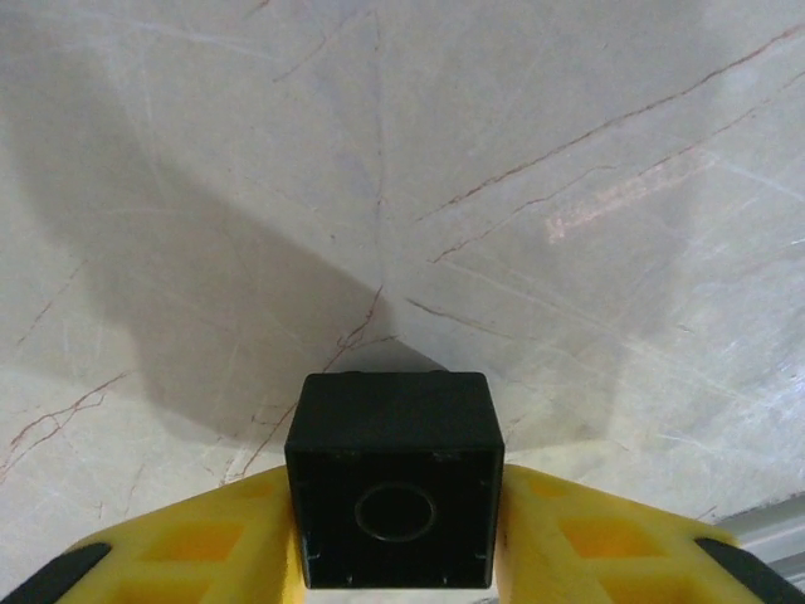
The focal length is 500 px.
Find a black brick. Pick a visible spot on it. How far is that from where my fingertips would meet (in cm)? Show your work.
Where the fingertips would meet: pixel (399, 490), depth: about 9.3 cm
Black brick: pixel (394, 491), depth: about 7.8 cm
Forward = object depth - fingertip depth = 7.8 - 9.3 = -1.5 cm
Right of the fingertips: about -0.1 cm
Down from the fingertips: about -0.6 cm
Total distance = sqrt(forward^2 + right^2 + down^2) = sqrt((-1.5)^2 + (-0.1)^2 + (-0.6)^2) = 1.6 cm
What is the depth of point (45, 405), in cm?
9.7
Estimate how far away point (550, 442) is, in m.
0.100
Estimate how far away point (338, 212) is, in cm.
8.1
